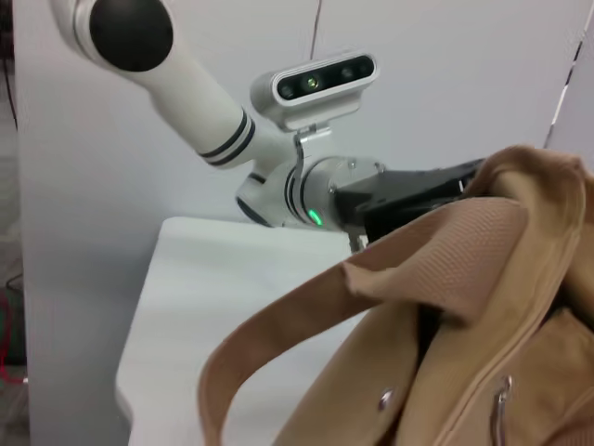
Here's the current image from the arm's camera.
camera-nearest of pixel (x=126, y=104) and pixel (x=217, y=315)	pixel (x=217, y=315)
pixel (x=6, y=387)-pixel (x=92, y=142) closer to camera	pixel (x=92, y=142)
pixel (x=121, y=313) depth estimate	93.1 cm
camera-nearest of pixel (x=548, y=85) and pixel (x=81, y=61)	pixel (x=81, y=61)
